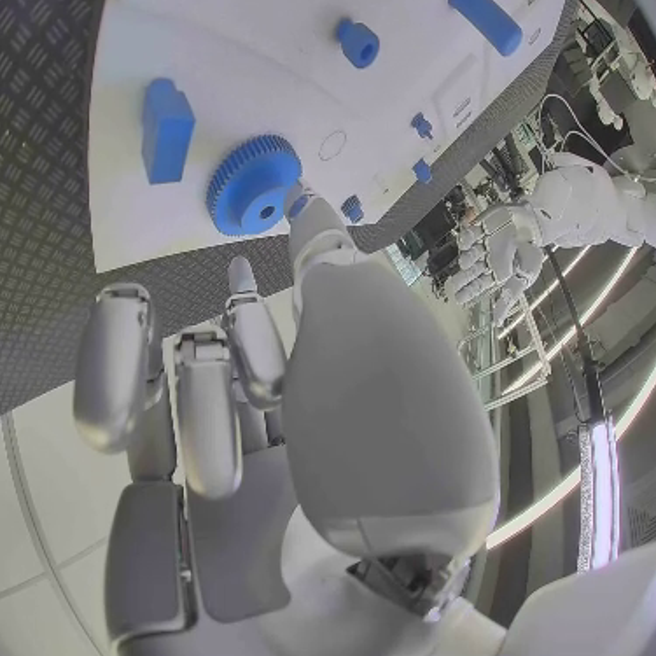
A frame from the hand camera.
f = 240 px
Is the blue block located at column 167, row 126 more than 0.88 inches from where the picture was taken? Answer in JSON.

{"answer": true}

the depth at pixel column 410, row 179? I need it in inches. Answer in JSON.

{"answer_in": 11.9}

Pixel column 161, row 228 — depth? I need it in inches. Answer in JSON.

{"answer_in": 4.2}

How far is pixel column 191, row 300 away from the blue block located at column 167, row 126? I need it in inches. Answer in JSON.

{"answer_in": 7.1}

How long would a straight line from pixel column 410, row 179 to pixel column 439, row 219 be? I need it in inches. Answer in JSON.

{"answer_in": 62.4}

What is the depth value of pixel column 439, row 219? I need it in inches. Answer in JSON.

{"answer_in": 63.8}

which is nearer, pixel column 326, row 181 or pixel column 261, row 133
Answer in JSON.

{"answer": "pixel column 261, row 133"}

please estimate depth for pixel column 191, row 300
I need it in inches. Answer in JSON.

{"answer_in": 8.0}

